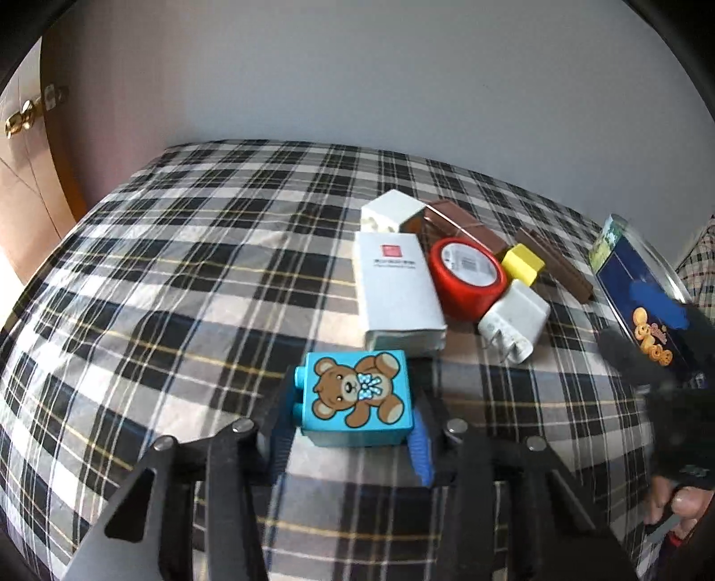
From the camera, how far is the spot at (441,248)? 16.8 centimetres
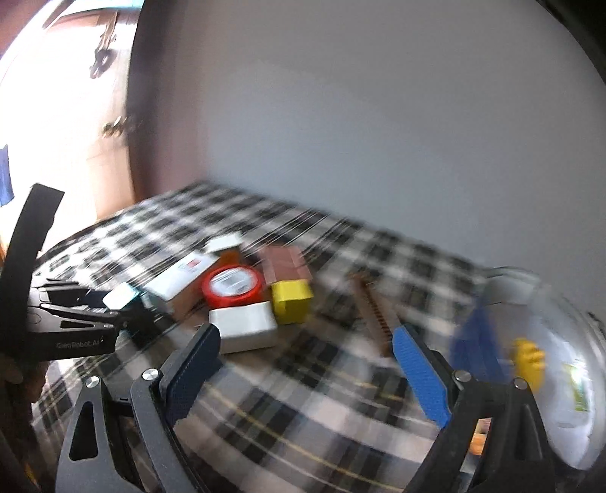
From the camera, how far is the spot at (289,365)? 16.9 centimetres
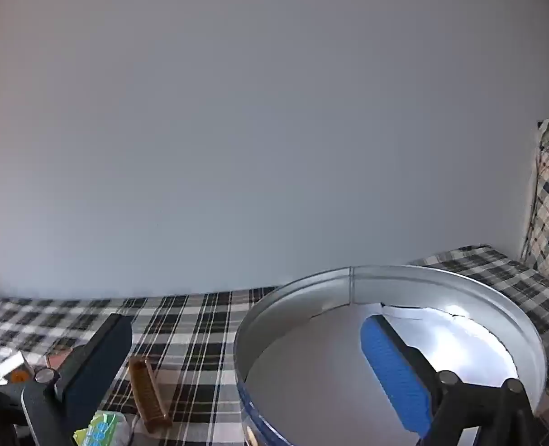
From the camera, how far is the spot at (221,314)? 35.8 centimetres
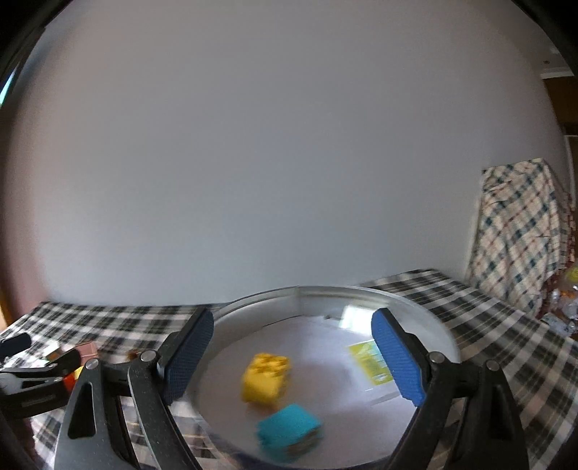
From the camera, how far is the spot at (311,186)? 40.5 centimetres
